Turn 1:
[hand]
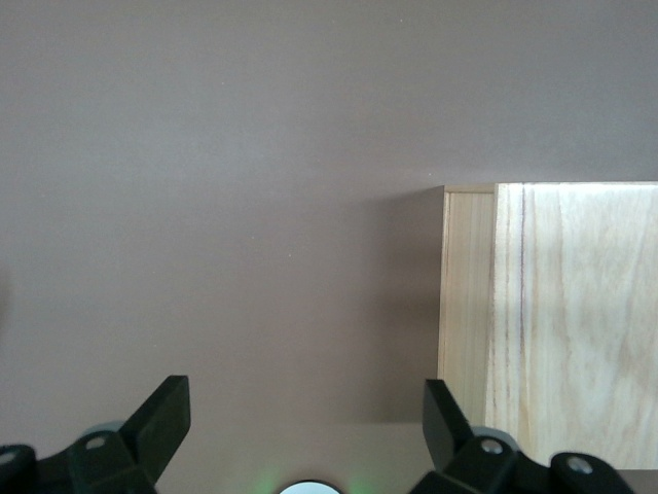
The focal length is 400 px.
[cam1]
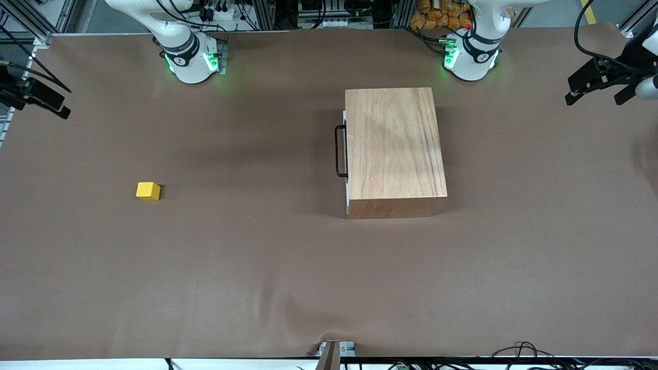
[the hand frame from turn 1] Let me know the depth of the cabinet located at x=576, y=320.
~0.450 m.

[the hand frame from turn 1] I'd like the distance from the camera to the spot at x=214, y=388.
~0.682 m.

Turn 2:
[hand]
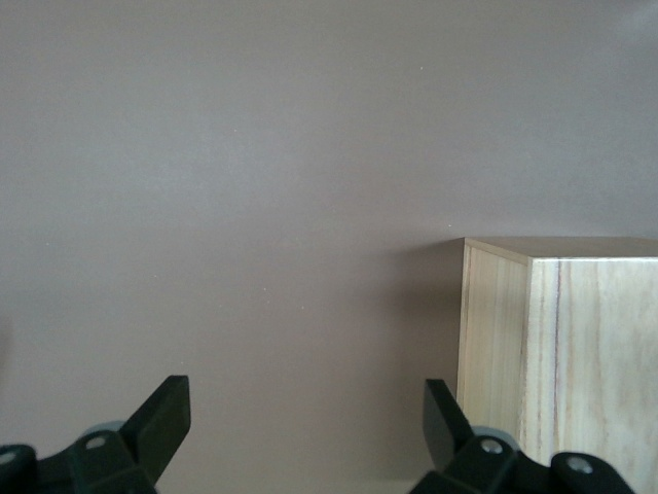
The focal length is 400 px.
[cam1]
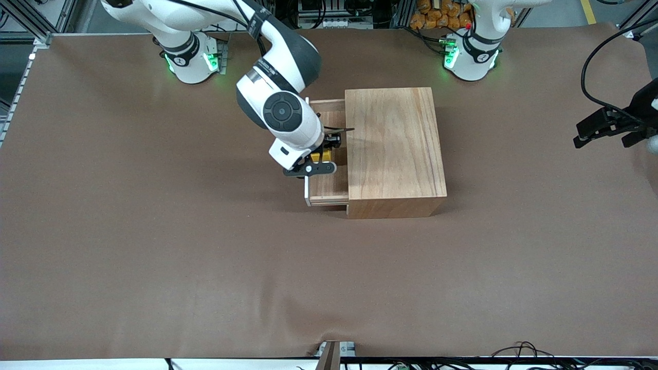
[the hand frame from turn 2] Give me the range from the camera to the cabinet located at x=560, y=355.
~0.416 m.

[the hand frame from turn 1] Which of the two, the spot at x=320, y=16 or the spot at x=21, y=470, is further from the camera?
The spot at x=320, y=16.

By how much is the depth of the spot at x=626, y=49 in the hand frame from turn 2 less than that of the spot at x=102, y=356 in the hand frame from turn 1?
0.093 m.

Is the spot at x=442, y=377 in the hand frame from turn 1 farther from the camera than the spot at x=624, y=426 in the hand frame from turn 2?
Yep.

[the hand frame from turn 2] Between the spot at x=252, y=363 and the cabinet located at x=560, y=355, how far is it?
~0.435 m.

